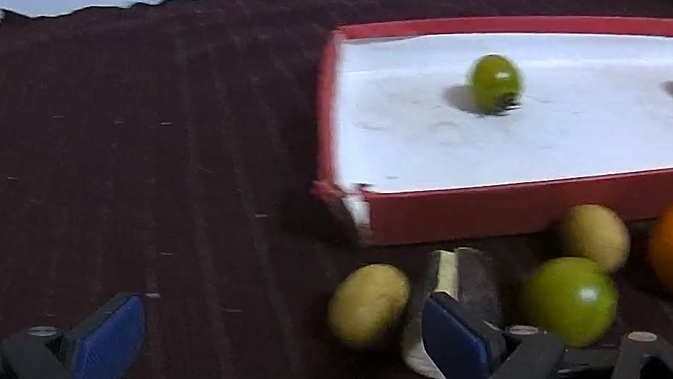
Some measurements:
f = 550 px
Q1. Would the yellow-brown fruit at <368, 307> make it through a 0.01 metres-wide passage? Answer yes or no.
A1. no

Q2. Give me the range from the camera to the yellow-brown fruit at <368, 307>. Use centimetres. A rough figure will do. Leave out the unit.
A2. 18

